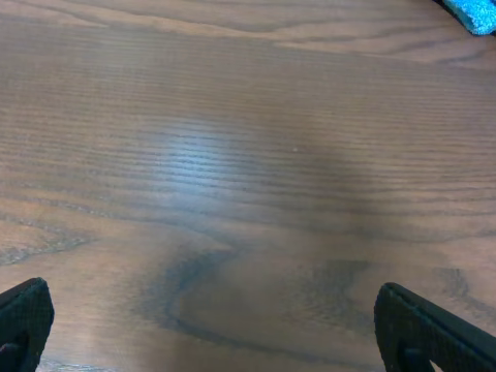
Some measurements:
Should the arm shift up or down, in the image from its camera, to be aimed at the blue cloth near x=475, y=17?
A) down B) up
B)
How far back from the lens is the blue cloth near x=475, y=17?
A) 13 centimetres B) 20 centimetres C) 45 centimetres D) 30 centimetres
D)
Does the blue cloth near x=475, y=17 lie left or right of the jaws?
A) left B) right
B)
